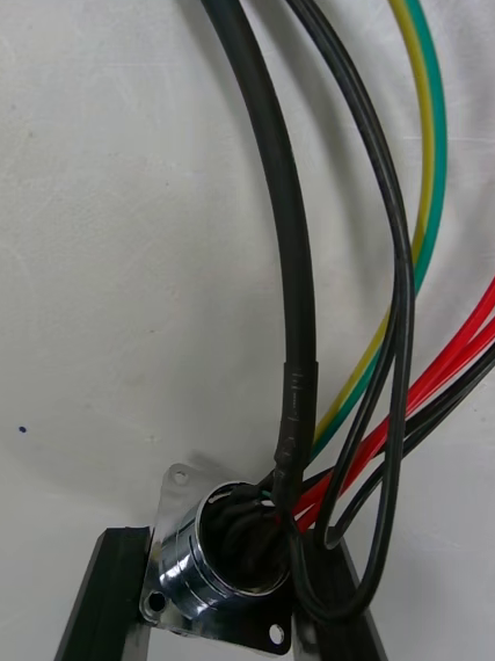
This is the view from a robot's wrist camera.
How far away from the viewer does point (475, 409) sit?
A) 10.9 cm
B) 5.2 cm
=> A
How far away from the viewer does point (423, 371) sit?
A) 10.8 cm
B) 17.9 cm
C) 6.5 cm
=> A
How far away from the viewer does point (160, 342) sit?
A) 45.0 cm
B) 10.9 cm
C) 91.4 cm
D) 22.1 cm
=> B
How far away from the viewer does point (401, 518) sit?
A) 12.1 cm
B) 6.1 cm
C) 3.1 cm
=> A
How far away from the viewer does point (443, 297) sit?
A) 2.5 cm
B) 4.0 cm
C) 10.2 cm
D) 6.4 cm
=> C
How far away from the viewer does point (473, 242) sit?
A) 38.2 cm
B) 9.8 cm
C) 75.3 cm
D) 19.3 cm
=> B
